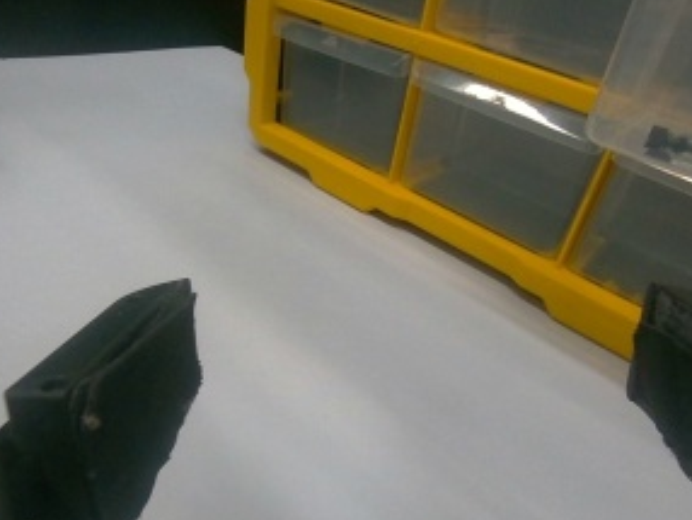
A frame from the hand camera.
The organiser at pixel column 502, row 153 has a width of 4 inches.
